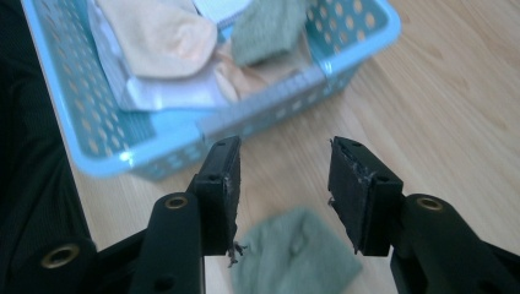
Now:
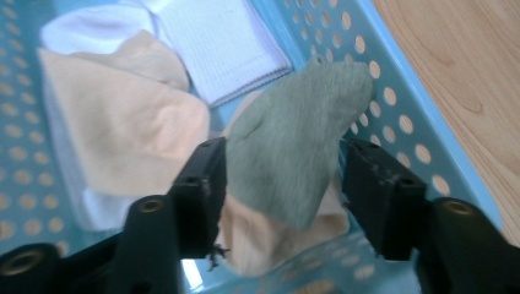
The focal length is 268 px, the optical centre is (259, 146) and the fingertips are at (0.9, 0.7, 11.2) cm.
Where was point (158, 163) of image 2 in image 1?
[180, 64]
